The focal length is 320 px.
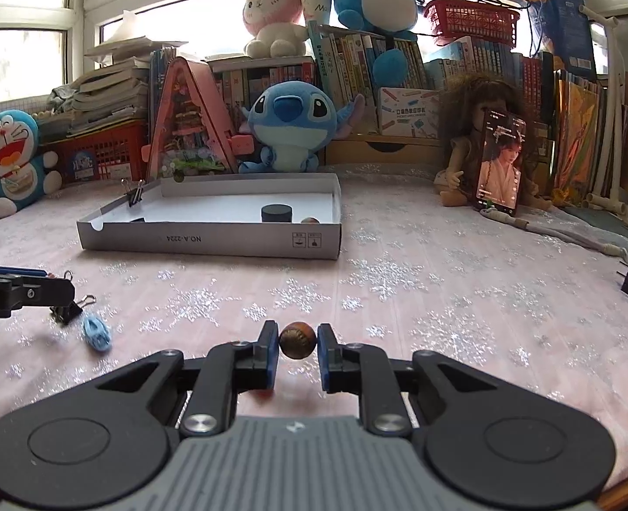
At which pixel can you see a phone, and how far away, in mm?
(500,165), 440 mm

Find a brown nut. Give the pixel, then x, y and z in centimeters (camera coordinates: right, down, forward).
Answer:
(297, 340), at (-0.6, 3.4, 12.7)

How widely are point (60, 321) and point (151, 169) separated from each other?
1.326 feet

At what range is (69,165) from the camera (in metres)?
0.62

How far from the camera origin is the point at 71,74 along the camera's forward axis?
69.0 centimetres

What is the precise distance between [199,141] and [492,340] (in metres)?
0.53

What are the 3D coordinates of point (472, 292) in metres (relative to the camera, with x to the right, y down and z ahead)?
(0.136, 0.032, 0.255)

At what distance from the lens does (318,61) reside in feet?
1.89

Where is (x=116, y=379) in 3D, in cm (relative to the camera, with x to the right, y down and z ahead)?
(-5.0, 3.2, 6.8)

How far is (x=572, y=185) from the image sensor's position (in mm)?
533

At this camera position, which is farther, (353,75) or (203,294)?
(353,75)

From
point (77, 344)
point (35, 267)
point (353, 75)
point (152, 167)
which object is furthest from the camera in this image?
point (353, 75)

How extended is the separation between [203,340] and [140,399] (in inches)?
5.91

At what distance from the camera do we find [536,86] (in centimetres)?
52.3

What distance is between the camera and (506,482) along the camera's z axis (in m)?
0.04

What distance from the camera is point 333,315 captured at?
0.23 metres

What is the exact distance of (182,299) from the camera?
0.24 m

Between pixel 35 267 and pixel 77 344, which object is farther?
pixel 35 267

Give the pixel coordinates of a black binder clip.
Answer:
(66,309)

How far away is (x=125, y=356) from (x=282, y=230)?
0.17 meters
